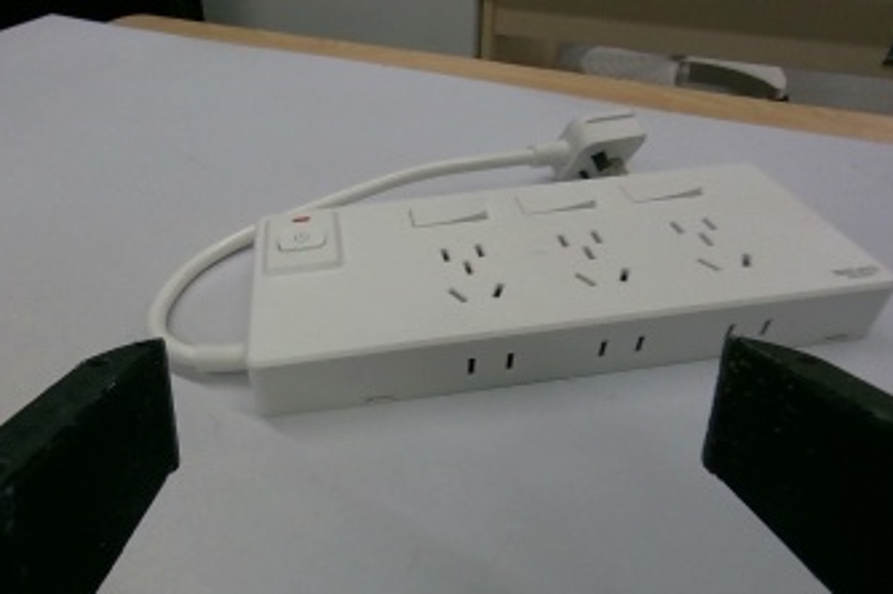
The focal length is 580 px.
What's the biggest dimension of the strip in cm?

About 25.6 centimetres, I think.

